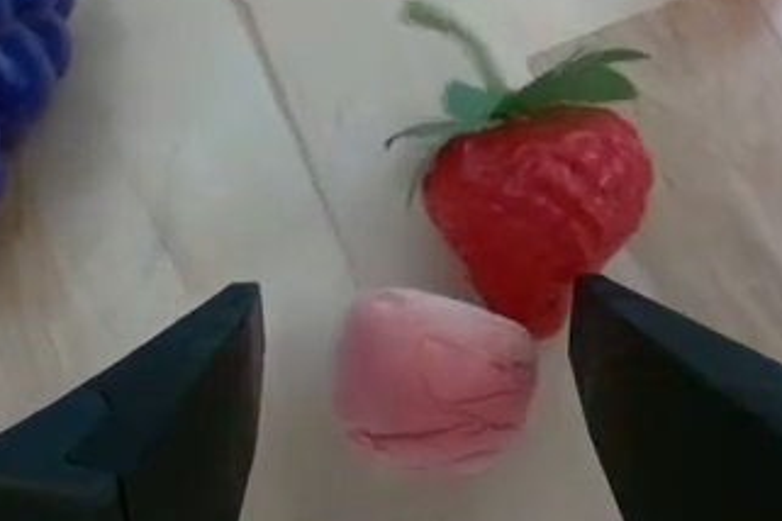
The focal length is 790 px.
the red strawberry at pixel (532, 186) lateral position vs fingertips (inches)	0.6 right
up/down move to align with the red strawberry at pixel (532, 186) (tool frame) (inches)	0.7 up
